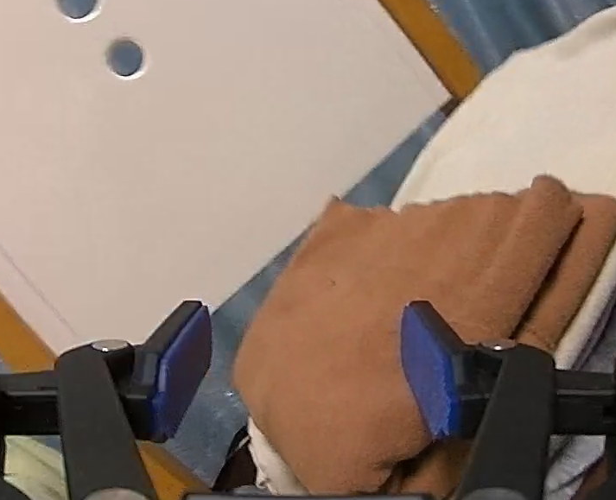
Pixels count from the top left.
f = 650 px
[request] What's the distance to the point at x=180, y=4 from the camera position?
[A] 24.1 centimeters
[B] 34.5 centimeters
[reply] [B] 34.5 centimeters
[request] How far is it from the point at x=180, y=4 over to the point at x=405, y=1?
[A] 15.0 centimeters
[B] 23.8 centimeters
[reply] [A] 15.0 centimeters
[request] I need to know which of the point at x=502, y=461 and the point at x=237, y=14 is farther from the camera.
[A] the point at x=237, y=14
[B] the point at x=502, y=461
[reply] [A] the point at x=237, y=14
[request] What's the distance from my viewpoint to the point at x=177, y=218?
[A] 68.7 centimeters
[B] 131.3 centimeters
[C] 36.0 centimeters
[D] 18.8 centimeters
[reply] [C] 36.0 centimeters
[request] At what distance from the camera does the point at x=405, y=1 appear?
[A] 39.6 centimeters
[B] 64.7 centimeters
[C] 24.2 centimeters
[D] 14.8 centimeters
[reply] [A] 39.6 centimeters
